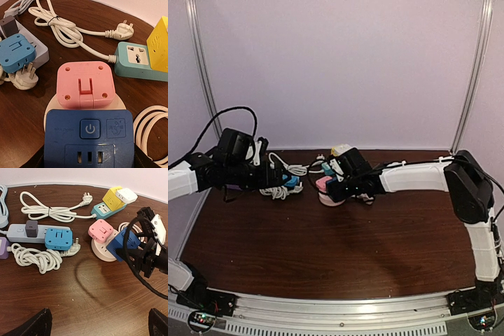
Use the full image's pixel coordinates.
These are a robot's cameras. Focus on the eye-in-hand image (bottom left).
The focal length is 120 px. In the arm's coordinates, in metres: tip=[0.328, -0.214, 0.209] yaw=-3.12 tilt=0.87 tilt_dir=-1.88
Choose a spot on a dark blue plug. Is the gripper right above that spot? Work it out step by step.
Dark blue plug: at (118, 244)
Where the gripper would land: (69, 304)
Gap right in the picture ≈ 0.091 m
Gap up in the picture ≈ 0.144 m
Picture right, in the arm's axes = (cos(yaw), sin(yaw)) = (cos(-3.12), sin(-3.12)) = (-1.000, -0.022)
Picture up, in the arm's axes = (-sin(yaw), cos(yaw)) = (0.022, -1.000)
Move = gap right * picture right + gap up * picture up = 0.091 * (-1.000, -0.022) + 0.144 * (0.022, -1.000) = (-0.088, -0.146) m
Goal = tip + move = (0.328, -0.214) + (-0.088, -0.146) = (0.240, -0.360) m
Length of the move = sqrt((-0.088)^2 + (-0.146)^2) = 0.170 m
Lined up (within 0.02 m)? 0.170 >= 0.02, so no
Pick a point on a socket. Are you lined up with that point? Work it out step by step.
Socket: at (103, 253)
Where the gripper would land: (69, 304)
Gap right in the picture ≈ 0.073 m
Gap up in the picture ≈ 0.134 m
Picture right, in the arm's axes = (cos(yaw), sin(yaw)) = (cos(-3.12), sin(-3.12)) = (-1.000, -0.022)
Picture up, in the arm's axes = (-sin(yaw), cos(yaw)) = (0.022, -1.000)
Move = gap right * picture right + gap up * picture up = 0.073 * (-1.000, -0.022) + 0.134 * (0.022, -1.000) = (-0.070, -0.136) m
Goal = tip + move = (0.328, -0.214) + (-0.070, -0.136) = (0.258, -0.350) m
Length of the move = sqrt((-0.070)^2 + (-0.136)^2) = 0.153 m
Lined up (within 0.02 m)? 0.153 >= 0.02, so no
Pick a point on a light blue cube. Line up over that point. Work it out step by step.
Light blue cube: at (57, 238)
Where the gripper would land: (69, 304)
Gap right in the picture ≈ -0.050 m
Gap up in the picture ≈ 0.148 m
Picture right, in the arm's axes = (cos(yaw), sin(yaw)) = (cos(-3.12), sin(-3.12)) = (-1.000, -0.022)
Picture up, in the arm's axes = (-sin(yaw), cos(yaw)) = (0.022, -1.000)
Move = gap right * picture right + gap up * picture up = -0.050 * (-1.000, -0.022) + 0.148 * (0.022, -1.000) = (0.053, -0.147) m
Goal = tip + move = (0.328, -0.214) + (0.053, -0.147) = (0.381, -0.361) m
Length of the move = sqrt(0.053^2 + (-0.147)^2) = 0.156 m
Lined up to begin with (within 0.02 m)? 0.156 >= 0.02, so no
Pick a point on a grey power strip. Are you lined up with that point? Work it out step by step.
Grey power strip: at (18, 232)
Where the gripper would land: (69, 304)
Gap right in the picture ≈ -0.156 m
Gap up in the picture ≈ 0.158 m
Picture right, in the arm's axes = (cos(yaw), sin(yaw)) = (cos(-3.12), sin(-3.12)) = (-1.000, -0.022)
Picture up, in the arm's axes = (-sin(yaw), cos(yaw)) = (0.022, -1.000)
Move = gap right * picture right + gap up * picture up = -0.156 * (-1.000, -0.022) + 0.158 * (0.022, -1.000) = (0.159, -0.155) m
Goal = tip + move = (0.328, -0.214) + (0.159, -0.155) = (0.487, -0.369) m
Length of the move = sqrt(0.159^2 + (-0.155)^2) = 0.222 m
Lined up (within 0.02 m)? 0.222 >= 0.02, so no
